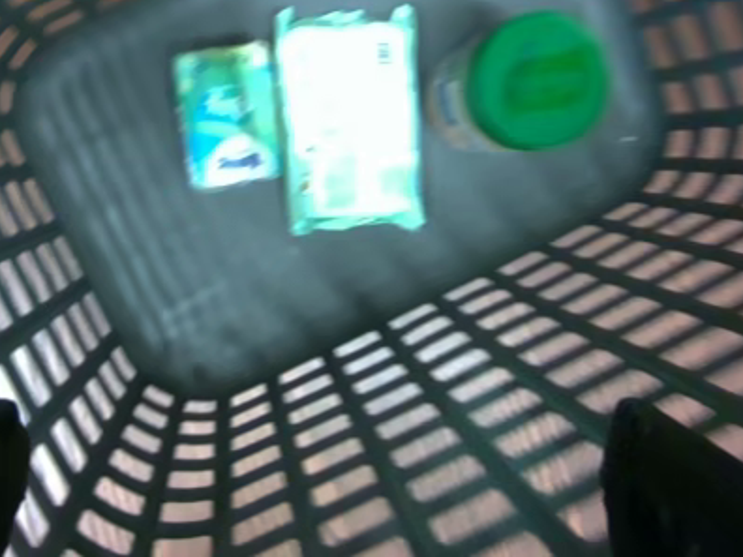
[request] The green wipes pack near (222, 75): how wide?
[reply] 5.3 cm
